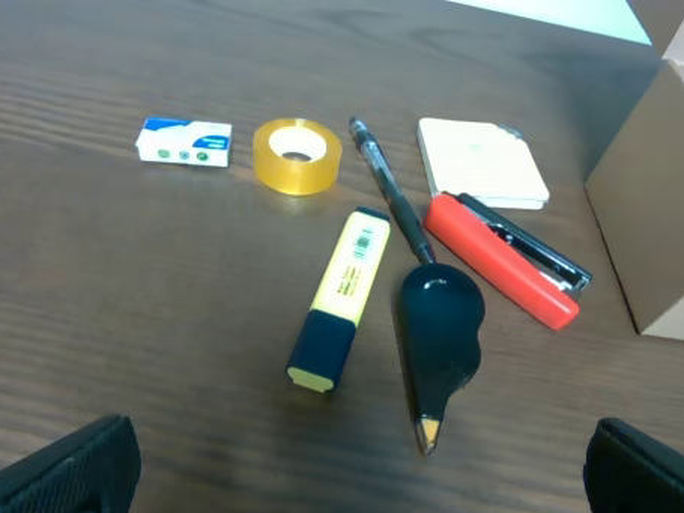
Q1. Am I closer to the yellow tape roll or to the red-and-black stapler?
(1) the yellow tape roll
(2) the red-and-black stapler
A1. 2

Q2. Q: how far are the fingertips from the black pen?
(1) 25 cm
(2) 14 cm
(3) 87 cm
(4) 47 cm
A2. 1

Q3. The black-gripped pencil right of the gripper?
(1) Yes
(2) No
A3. 1

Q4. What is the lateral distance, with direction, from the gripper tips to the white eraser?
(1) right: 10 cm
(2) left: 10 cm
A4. 2

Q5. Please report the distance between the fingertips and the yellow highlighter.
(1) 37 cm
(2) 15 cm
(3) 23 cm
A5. 2

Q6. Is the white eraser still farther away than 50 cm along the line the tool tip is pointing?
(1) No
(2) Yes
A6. 1

